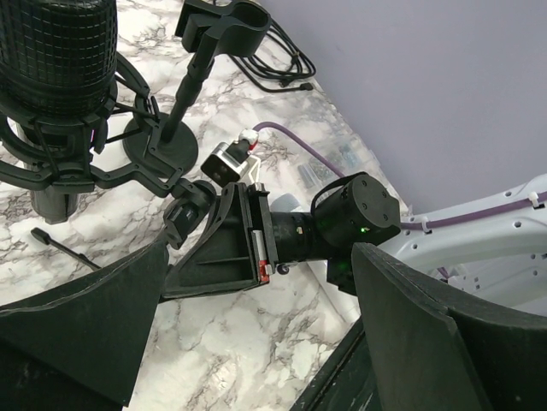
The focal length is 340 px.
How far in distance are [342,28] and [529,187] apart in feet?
1.961

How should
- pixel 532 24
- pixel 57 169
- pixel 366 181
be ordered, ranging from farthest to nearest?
pixel 532 24 > pixel 366 181 > pixel 57 169

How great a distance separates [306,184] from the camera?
63.7cm

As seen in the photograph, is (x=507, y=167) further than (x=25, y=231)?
Yes

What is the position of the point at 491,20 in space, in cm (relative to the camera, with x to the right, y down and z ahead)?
(38.4, -33.6, 59.0)

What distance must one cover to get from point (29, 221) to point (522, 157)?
818mm

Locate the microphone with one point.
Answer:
(55, 51)

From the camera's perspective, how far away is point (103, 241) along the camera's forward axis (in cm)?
40.6

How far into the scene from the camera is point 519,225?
0.301m

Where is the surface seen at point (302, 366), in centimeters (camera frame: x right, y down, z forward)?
(3.9, 22.6, 47.9)

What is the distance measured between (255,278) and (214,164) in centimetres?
13.1

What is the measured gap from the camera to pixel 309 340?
0.503 metres

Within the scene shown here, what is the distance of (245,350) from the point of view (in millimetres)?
444

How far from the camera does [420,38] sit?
66.8 cm

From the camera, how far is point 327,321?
535 mm

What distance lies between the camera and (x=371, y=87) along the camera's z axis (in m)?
0.768

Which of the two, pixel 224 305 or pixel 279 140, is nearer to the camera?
pixel 224 305

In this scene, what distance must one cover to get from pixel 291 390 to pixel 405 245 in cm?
25.8
